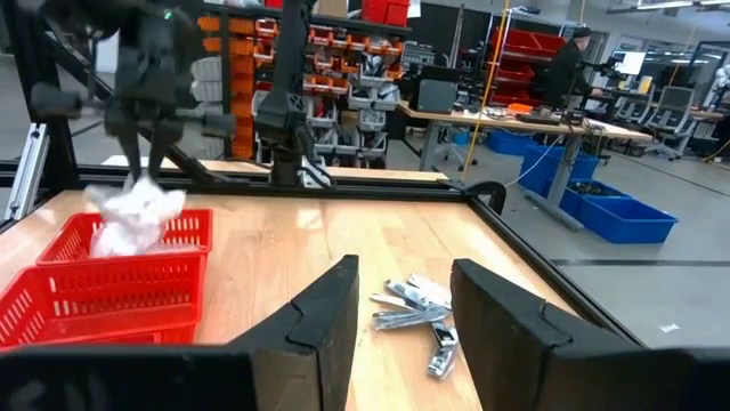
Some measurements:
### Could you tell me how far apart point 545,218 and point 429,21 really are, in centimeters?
~273.9 cm.

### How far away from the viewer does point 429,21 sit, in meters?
~4.277 m.

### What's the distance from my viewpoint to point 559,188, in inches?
~113.0 in.

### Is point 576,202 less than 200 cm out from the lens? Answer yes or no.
No.

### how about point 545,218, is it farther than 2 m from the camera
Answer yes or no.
Yes.

